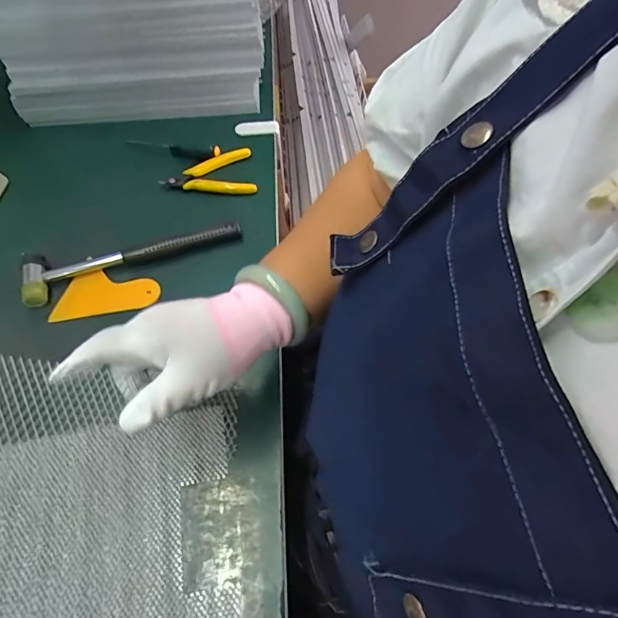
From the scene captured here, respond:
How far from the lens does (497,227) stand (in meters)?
0.179

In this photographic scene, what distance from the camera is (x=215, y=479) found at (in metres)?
0.365

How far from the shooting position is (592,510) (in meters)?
0.139

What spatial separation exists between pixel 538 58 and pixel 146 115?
564 mm

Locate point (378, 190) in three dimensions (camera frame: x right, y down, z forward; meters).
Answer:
(0.057, -0.097, 0.359)

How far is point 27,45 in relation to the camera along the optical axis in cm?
52.3

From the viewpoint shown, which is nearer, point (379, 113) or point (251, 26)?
point (379, 113)

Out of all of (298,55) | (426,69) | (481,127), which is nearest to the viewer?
(481,127)

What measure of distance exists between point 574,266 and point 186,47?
55.5cm

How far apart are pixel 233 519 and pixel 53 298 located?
300 millimetres

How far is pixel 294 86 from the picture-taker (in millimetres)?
924

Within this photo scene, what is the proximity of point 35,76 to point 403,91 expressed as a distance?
52.6cm

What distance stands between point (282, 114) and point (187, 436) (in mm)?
714

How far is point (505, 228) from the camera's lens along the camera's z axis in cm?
17.5

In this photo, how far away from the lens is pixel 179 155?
591 millimetres

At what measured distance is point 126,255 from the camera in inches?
18.69

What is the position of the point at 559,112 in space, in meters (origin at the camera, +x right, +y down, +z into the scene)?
(0.101, -0.080, 0.178)

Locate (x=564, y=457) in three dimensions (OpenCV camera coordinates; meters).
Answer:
(0.083, 0.049, 0.146)

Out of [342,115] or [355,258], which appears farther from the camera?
[342,115]

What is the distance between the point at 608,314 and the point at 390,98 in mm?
196

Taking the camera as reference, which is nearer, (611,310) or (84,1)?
(611,310)

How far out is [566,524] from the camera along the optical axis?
0.470ft

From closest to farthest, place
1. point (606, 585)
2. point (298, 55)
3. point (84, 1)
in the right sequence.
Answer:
point (606, 585) → point (84, 1) → point (298, 55)
